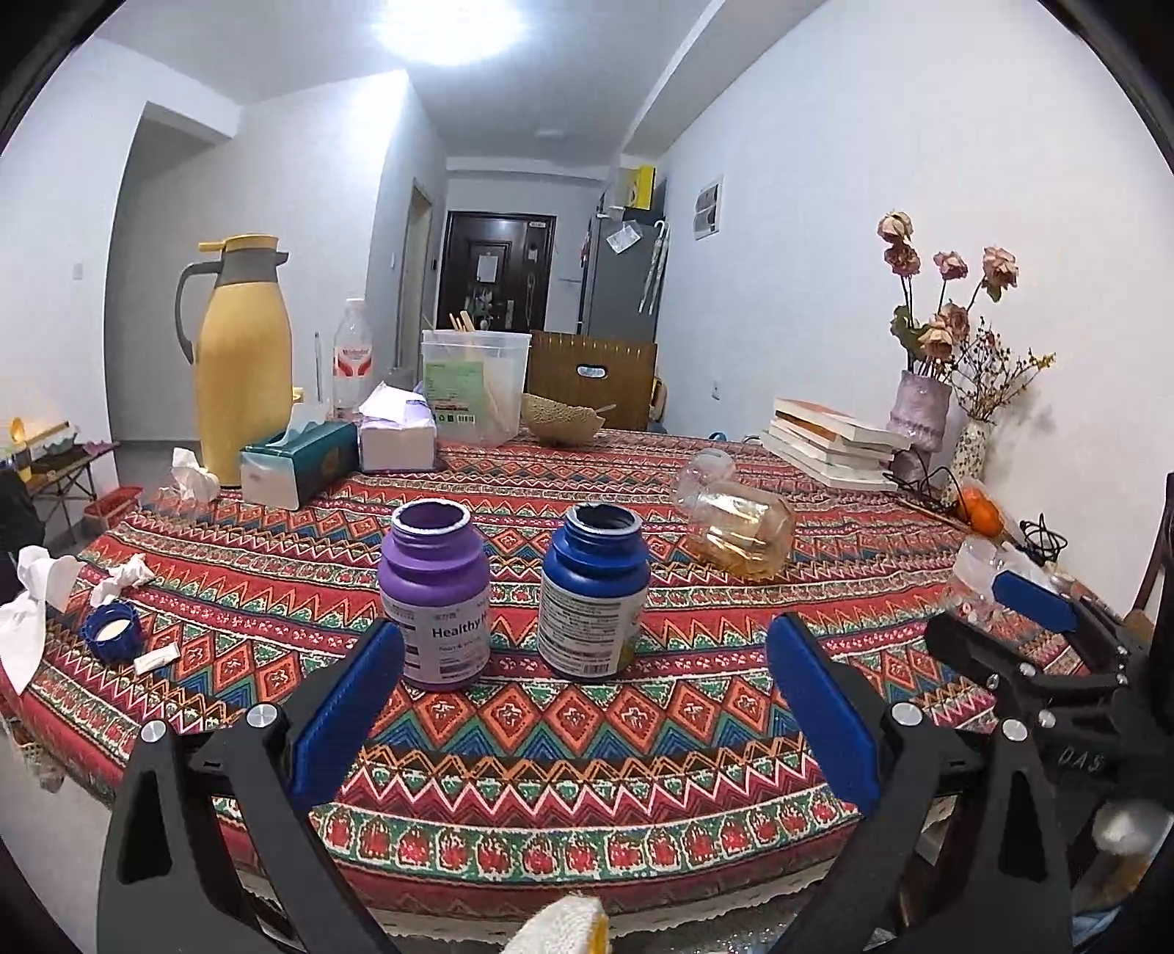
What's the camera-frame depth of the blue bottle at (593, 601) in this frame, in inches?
Approximately 9.2 in
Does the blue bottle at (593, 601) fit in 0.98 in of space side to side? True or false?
False
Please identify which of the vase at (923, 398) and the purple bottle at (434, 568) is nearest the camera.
The purple bottle
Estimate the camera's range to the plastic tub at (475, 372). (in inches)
Approximately 25.3 in
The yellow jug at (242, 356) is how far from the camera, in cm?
Approximately 39.4 cm
